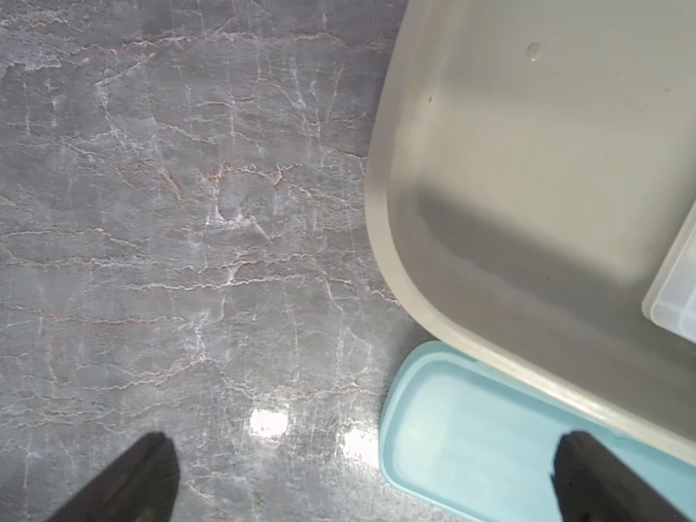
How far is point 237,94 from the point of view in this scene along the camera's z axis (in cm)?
21.1

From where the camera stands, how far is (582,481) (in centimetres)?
8.3

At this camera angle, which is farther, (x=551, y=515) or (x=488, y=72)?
(x=551, y=515)

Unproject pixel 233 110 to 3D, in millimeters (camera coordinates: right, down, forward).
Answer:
(-60, -75, 212)

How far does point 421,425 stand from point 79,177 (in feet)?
0.728

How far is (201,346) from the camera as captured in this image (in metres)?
0.237

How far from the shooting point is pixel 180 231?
22.6 centimetres

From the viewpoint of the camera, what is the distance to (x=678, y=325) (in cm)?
21.0

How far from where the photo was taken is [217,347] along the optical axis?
0.236 m

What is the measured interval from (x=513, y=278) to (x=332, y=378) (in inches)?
4.34

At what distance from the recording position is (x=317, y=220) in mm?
219

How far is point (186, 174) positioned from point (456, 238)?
148 mm

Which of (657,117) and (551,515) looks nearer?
(657,117)

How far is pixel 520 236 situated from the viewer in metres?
0.209

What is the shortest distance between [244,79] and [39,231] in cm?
14.1

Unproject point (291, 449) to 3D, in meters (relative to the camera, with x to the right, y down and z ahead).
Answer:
(-0.032, 0.099, 0.244)

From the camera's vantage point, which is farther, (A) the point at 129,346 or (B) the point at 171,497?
(A) the point at 129,346

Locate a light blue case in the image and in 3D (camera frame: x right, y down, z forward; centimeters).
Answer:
(495, 457), at (7.6, 9.4, 21.9)
